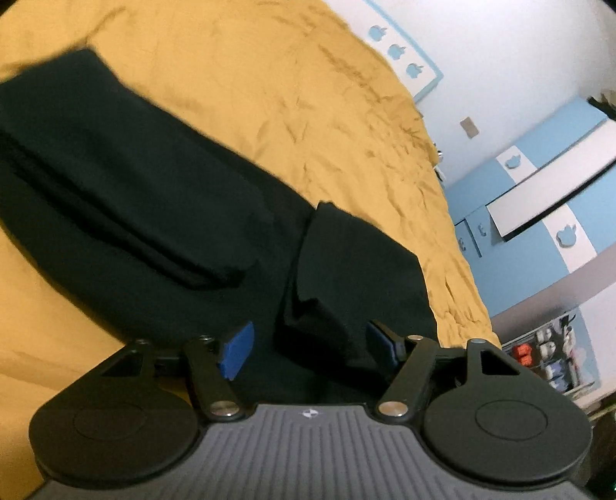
Quick one: the orange bedspread @ (270, 96) or the blue wardrobe @ (539, 192), which is farther out from the camera? blue wardrobe
Given the spot at (505, 140) and the spot at (400, 58), return the one closer to the camera. spot at (400, 58)
What is the distance between the camera and the spot at (303, 23)? [feet] A rough figure will do. Digits only. 3
At what distance from the camera does the spot at (543, 347) appear? [feet] A rough figure will do. Digits only. 4
Compute the depth of the spot at (439, 185) in camera coordinates. [feet] A rough figure will do. Digits only. 3
How far from the camera would you say the spot at (514, 52) is? [feet] A rough figure will do. Digits only. 4
Quick check: how far is the orange bedspread @ (270, 96) from the blue wardrobe @ (539, 192)? [feet] A rough figure will do. Digits only. 6
What's the distance between the spot at (514, 52) and the spot at (268, 180)? [feet] A rough figure will do. Digits only. 7
